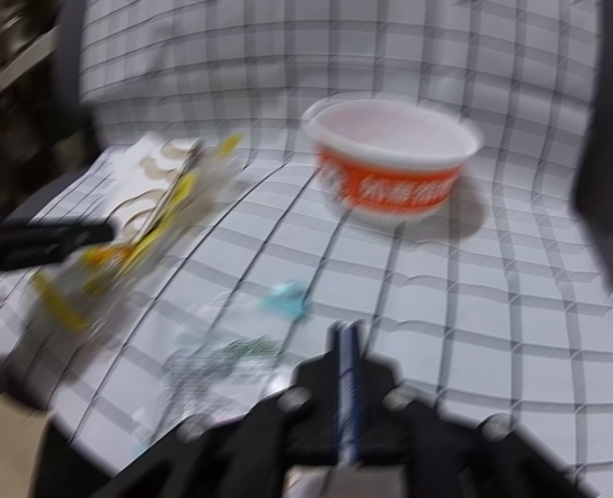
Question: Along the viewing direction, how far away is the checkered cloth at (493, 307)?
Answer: around 0.187 m

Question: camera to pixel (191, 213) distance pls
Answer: around 0.266 m

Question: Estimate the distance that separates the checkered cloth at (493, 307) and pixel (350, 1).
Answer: around 0.308 m

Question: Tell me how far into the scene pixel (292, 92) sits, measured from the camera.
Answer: around 0.331 m

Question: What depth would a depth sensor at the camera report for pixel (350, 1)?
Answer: around 0.250 m

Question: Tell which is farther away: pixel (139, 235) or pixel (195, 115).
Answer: pixel (195, 115)

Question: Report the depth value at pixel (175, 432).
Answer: around 0.062 m

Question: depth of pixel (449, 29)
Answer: around 0.235 m

